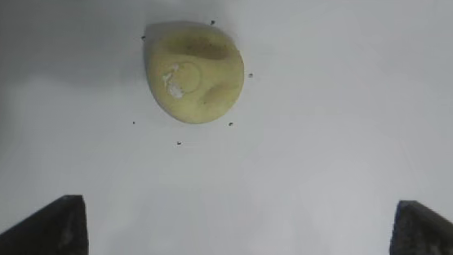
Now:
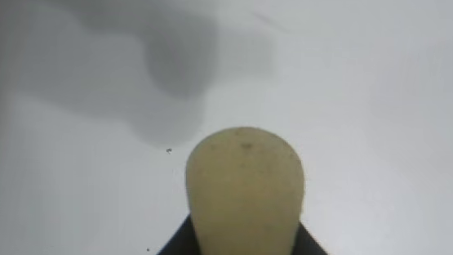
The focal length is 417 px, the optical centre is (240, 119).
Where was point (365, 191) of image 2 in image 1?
[313, 66]
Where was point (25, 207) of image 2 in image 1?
[21, 101]
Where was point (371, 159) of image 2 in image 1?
[317, 37]
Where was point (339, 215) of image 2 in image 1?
[292, 89]
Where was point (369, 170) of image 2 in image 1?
[315, 47]
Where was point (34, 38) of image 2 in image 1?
out of view
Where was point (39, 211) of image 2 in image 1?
[33, 103]
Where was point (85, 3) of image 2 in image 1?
out of view
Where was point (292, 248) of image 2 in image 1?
on the gripper
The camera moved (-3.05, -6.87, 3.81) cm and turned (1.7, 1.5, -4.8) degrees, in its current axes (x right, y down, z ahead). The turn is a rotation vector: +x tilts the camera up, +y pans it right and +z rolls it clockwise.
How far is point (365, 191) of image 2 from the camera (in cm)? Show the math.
In image 1: (313, 66)
Lens distortion: small
Without the rotation = (313, 66) rotated by (-1.7, -1.5, 4.8) degrees = (305, 85)
Shift in y = 85 − 191 = -106 px
Pixels from centre = 85 − 119 = -34 px
Depth = (focal length × move down − pixels from centre × move ahead) ÷ shift = (417 × (-6.87) − (-34) × 3.81) ÷ (-106) = (-2864.79 − (-129.54)) ÷ (-106) = -2735.25 ÷ (-106) = 25.8 cm
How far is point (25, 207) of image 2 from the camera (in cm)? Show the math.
In image 1: (21, 101)
Lens distortion: small
Without the rotation = (21, 101) rotated by (-1.7, -1.5, 4.8) degrees = (9, 94)
Shift in y = 94 − 207 = -113 px
Pixels from centre = 94 − 119 = -25 px
Depth = (focal length × move down − pixels from centre × move ahead) ÷ shift = (417 × (-6.87) − (-25) × 3.81) ÷ (-113) = (-2864.79 − (-95.25)) ÷ (-113) = -2769.54 ÷ (-113) = 24.5 cm
